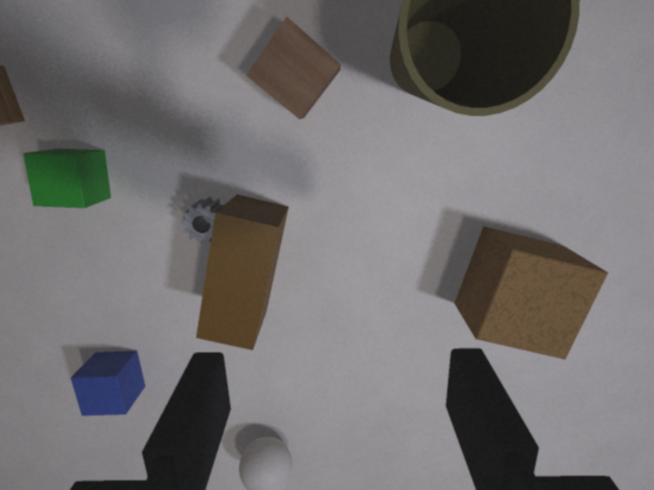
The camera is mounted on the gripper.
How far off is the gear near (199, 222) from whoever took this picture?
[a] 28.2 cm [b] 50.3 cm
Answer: a
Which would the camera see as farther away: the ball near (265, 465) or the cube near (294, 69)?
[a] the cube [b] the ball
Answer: b
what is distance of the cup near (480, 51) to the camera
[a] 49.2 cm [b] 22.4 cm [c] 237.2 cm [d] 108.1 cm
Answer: b
